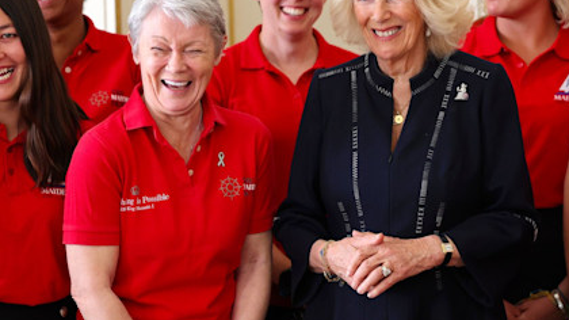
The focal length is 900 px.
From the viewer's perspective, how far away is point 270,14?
3081 mm

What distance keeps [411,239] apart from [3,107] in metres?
1.14

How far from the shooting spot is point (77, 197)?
7.26ft

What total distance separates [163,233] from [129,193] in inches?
5.1

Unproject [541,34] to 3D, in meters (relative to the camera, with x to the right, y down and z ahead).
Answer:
(0.82, -0.40, 2.85)

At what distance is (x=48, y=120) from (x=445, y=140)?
1.05m

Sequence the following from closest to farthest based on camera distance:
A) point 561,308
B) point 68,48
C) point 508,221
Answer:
point 508,221
point 561,308
point 68,48

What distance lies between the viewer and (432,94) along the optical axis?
2.30 meters

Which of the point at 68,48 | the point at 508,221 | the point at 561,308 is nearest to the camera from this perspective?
the point at 508,221

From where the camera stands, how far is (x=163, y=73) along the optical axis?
90.0 inches

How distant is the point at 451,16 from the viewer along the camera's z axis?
230 cm

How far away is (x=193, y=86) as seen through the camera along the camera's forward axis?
7.58 feet

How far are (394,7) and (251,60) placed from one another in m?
0.80

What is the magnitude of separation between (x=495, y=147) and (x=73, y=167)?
1054mm

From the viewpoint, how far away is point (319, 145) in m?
2.40

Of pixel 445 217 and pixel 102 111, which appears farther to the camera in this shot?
pixel 102 111

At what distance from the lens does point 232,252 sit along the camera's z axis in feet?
7.71

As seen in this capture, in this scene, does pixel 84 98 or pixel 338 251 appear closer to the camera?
pixel 338 251

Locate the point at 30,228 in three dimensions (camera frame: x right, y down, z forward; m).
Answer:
(-0.65, 0.17, 2.35)

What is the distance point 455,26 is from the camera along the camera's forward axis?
7.62ft

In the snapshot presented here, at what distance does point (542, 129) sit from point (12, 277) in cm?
158

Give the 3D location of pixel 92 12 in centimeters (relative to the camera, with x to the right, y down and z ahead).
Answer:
(-93, -72, 443)

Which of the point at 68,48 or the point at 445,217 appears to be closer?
the point at 445,217
